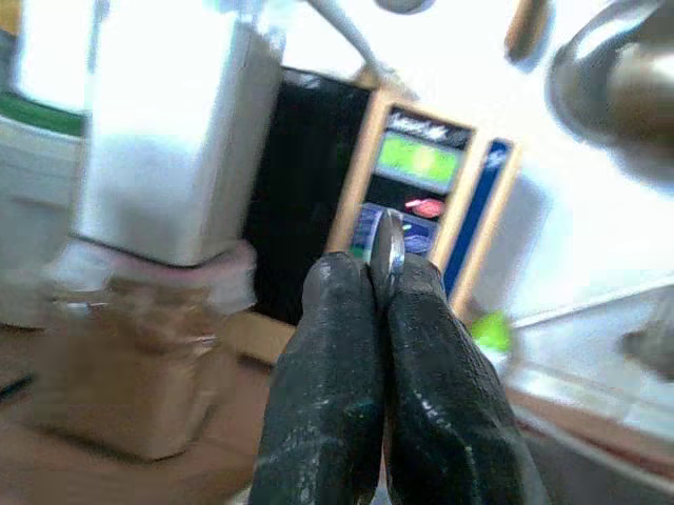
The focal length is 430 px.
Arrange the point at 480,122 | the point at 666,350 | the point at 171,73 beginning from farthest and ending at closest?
the point at 666,350
the point at 480,122
the point at 171,73

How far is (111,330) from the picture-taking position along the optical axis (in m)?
0.258

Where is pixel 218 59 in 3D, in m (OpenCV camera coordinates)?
(-0.064, -0.103, 0.223)

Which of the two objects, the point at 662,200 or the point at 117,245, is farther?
the point at 662,200

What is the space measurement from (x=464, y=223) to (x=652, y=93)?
8.59 inches

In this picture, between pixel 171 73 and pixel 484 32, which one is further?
pixel 484 32

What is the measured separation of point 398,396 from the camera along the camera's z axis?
0.061 meters

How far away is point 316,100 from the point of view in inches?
13.73

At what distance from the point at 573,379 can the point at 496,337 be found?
18.9cm

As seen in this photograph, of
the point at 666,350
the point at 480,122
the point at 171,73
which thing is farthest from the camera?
the point at 666,350

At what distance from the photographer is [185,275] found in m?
0.257

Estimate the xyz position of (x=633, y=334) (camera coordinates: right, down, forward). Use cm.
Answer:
(36.4, 10.1, 51.9)

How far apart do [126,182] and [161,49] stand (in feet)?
0.245

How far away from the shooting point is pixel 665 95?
0.376 meters

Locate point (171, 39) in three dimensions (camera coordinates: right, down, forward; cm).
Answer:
(-8.8, -11.2, 22.0)

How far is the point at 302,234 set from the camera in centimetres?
37.4

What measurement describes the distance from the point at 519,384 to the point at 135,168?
0.523 metres

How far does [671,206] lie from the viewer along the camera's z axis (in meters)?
0.489

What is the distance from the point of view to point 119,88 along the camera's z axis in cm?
23.0

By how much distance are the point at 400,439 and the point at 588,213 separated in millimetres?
534

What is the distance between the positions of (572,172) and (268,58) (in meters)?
0.393

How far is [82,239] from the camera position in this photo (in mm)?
250
